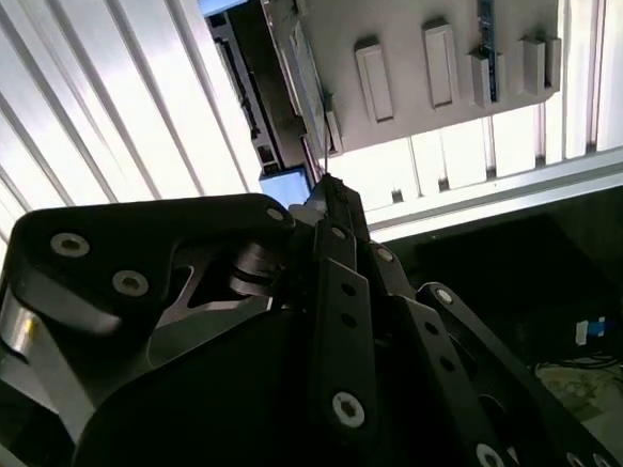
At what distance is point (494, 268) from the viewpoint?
3.939 ft

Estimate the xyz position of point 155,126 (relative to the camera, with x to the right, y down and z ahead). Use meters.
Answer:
(-0.123, -0.085, 0.332)

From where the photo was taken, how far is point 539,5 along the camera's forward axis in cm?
27.9

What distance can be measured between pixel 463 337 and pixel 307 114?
11.9 centimetres

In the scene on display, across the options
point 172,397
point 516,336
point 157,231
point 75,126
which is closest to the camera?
point 172,397

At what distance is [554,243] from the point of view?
1198 mm

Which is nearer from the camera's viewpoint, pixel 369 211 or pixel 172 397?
pixel 172 397

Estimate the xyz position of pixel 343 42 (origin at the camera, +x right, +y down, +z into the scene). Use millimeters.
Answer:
(22, -132, 291)

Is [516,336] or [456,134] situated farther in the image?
[516,336]

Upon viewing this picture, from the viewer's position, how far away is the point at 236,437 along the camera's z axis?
6.0 centimetres

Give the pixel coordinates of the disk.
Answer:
(298,76)

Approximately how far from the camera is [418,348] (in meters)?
0.086

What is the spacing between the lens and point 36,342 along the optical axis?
0.073 meters

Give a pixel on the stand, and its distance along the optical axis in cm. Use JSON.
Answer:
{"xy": [424, 44], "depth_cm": 28.9}

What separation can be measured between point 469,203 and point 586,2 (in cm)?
16.2

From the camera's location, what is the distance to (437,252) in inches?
52.90

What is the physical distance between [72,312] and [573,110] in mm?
366

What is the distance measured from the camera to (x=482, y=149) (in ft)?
1.120

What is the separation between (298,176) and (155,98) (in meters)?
0.194
